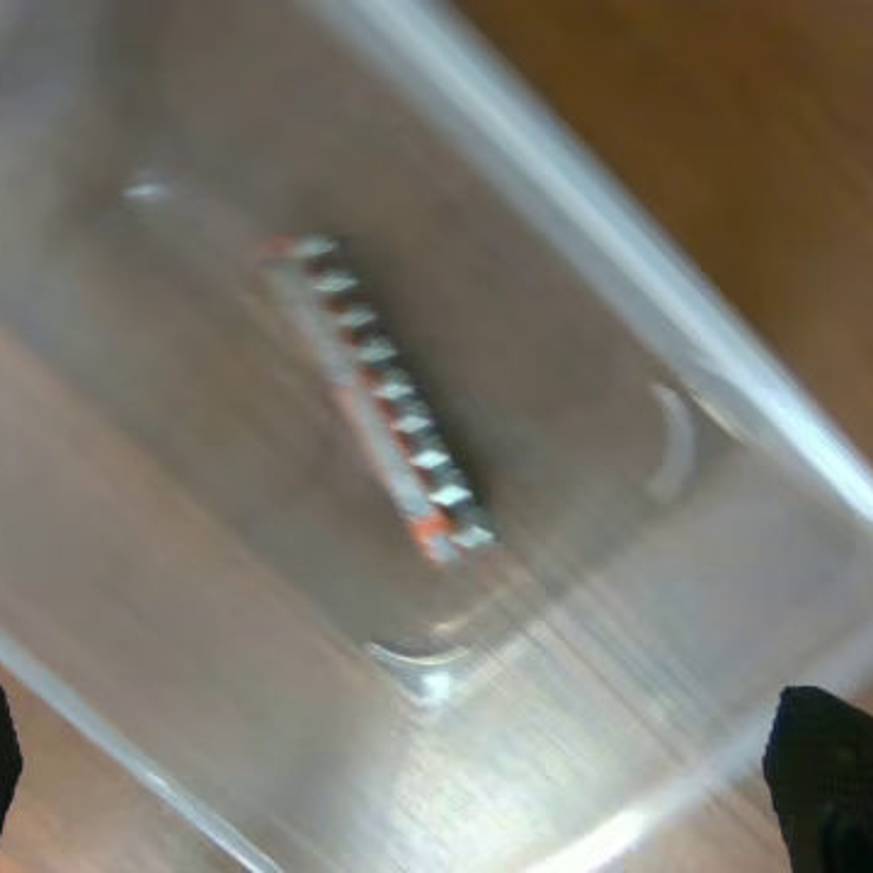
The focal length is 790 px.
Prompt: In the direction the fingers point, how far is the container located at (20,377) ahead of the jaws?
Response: Roughly 0.206 m.

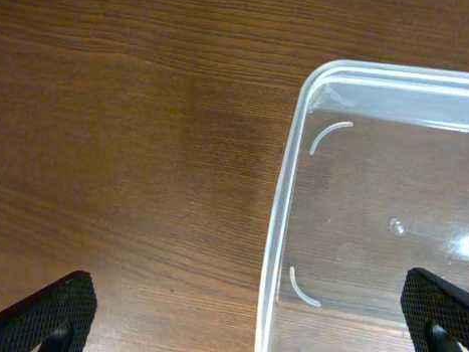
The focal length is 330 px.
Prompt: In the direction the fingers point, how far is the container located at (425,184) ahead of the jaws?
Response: Roughly 0.148 m.

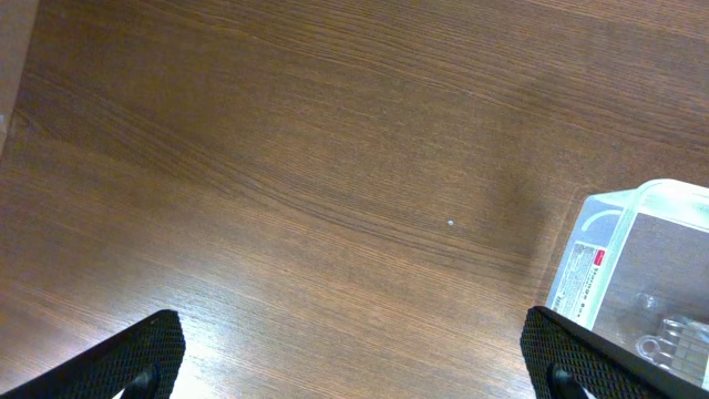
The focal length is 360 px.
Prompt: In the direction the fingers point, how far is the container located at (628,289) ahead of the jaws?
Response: Roughly 0.197 m.

